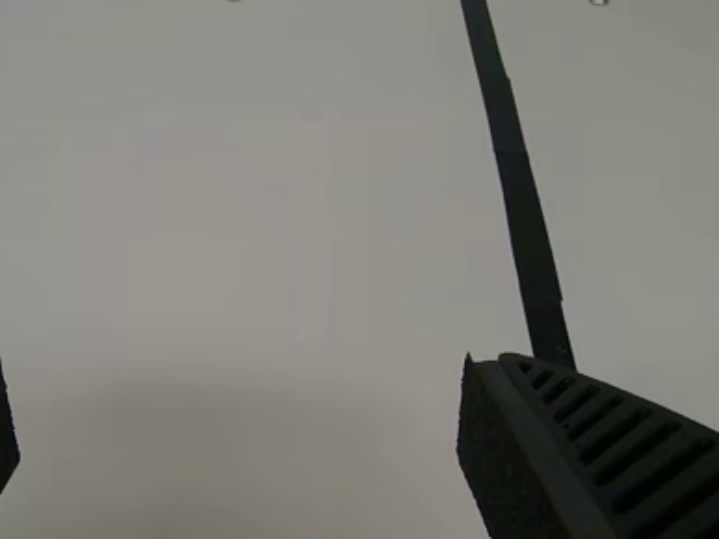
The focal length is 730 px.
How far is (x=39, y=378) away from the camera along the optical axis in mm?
294

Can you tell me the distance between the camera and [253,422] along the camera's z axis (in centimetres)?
29.2

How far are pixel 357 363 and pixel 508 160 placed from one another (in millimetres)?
164

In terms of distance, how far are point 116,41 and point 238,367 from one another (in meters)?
0.261

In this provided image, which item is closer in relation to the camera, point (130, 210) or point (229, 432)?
point (229, 432)

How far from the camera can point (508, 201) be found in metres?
0.397

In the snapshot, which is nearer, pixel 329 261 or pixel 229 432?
pixel 229 432

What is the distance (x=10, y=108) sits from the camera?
40.7 centimetres

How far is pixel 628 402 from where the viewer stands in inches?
4.64

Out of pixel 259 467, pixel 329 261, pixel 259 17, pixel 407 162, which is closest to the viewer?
pixel 259 467

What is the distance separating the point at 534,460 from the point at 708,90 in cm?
44.7

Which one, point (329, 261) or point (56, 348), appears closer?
point (56, 348)

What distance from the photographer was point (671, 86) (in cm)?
48.4

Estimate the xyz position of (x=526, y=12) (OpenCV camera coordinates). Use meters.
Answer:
(0.112, -0.174, 0.523)

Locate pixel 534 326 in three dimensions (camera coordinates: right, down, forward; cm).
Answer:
(8.0, 2.7, 34.4)

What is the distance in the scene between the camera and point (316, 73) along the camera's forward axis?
0.456 m

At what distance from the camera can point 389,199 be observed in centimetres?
38.9

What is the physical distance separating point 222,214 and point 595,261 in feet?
0.616

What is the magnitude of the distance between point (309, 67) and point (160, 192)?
139 mm

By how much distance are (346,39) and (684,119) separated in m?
0.211

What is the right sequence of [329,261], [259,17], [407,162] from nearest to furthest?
[329,261] → [407,162] → [259,17]

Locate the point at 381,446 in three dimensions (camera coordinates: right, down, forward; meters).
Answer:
(0.009, 0.072, 0.293)

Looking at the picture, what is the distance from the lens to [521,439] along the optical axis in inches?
4.29
